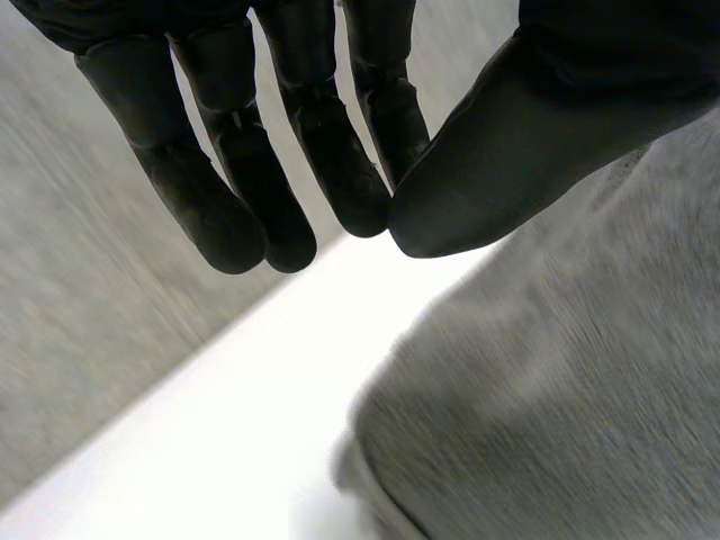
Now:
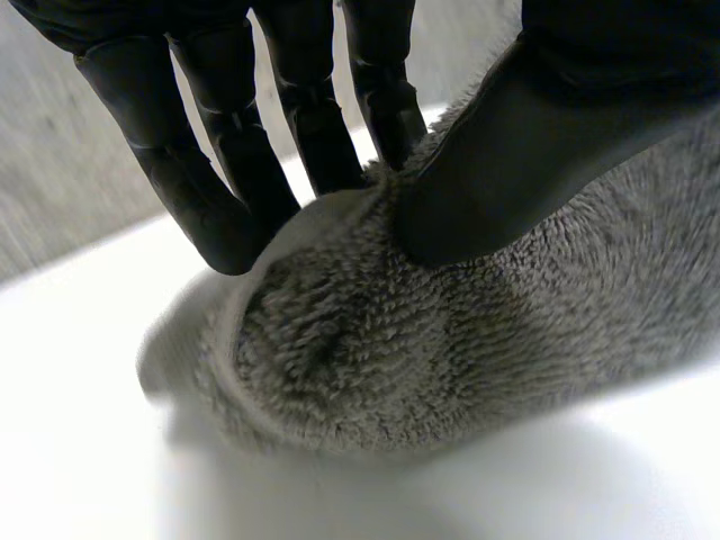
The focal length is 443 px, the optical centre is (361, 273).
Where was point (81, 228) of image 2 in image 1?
[231, 304]
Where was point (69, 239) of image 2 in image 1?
[223, 314]
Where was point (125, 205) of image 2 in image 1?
[261, 276]
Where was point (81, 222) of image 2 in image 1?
[230, 298]
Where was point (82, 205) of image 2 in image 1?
[229, 283]
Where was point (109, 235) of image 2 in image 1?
[253, 305]
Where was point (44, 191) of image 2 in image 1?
[200, 279]
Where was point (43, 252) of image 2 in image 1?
[207, 330]
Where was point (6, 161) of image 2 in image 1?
[170, 261]
